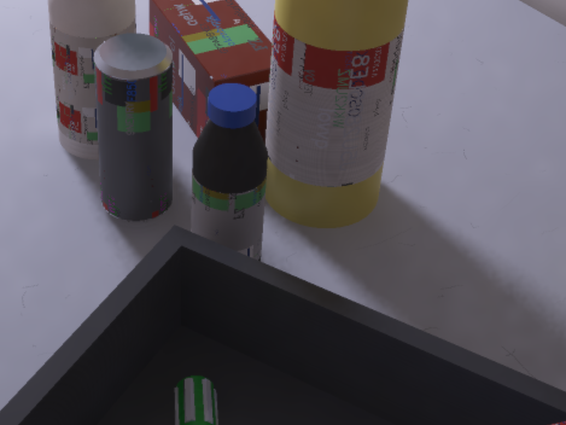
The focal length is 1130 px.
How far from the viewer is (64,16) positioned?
791 mm

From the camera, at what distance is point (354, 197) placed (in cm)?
81.8

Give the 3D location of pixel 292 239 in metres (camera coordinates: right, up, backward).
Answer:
(0.007, -0.020, -0.820)

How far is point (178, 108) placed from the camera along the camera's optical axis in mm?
925

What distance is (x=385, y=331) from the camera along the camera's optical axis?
657 mm

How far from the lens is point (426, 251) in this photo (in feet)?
2.69

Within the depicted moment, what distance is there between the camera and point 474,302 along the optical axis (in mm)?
785

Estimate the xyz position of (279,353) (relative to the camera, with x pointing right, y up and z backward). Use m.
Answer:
(-0.002, -0.088, -0.714)

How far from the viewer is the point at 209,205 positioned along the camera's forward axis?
28.82 inches

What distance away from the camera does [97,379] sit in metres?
0.66
